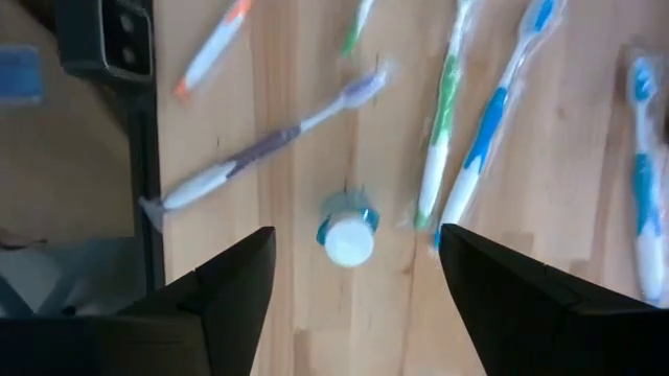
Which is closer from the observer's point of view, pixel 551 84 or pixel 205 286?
pixel 205 286

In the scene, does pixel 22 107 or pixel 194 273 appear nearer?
pixel 194 273

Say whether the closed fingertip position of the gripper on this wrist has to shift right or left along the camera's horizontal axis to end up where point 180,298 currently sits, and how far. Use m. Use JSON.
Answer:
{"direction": "left", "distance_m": 0.039}

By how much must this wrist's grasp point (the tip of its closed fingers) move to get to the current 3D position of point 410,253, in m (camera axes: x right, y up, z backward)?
(0.048, -0.033, -0.146)

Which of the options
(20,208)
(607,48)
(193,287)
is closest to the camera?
(193,287)

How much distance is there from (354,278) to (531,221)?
0.14 metres

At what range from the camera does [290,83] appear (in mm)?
232

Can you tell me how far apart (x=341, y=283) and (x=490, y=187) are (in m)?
0.13

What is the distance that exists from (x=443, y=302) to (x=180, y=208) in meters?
0.21

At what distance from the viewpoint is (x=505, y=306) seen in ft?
0.24

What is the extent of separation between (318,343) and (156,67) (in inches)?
9.33

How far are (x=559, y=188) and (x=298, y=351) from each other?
23.4 centimetres

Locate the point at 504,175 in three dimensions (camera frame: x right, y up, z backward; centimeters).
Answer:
(12.4, 0.6, -24.3)

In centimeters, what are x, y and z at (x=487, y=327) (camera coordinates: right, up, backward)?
(3.7, -3.4, -8.1)

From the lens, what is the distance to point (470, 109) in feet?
0.77

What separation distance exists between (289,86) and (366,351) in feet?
0.70

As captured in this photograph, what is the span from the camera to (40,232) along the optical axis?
0.26m

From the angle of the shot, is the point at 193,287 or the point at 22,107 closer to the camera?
the point at 193,287

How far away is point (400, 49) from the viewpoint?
0.23 meters

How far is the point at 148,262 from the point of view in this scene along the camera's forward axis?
0.26 meters

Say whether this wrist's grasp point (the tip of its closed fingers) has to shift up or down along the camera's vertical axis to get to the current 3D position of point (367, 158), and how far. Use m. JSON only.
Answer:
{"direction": "up", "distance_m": 0.037}

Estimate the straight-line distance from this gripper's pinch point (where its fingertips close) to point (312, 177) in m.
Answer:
0.14

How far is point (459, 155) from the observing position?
240 mm

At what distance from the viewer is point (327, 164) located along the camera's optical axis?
0.24 meters

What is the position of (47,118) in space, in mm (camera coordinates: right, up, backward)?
(-203, 47, -241)

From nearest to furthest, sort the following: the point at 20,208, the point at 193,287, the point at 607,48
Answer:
the point at 193,287
the point at 607,48
the point at 20,208

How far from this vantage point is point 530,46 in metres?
0.23
